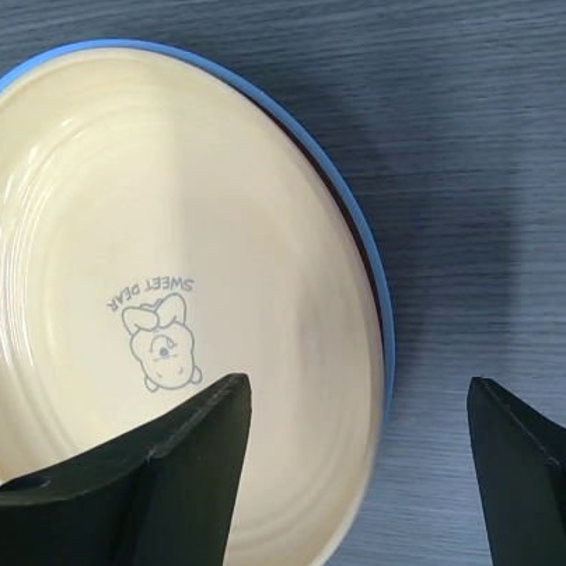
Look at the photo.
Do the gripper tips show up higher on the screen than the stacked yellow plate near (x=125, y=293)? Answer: no
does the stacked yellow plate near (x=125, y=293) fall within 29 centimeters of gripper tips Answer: yes
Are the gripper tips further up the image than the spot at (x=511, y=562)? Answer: yes
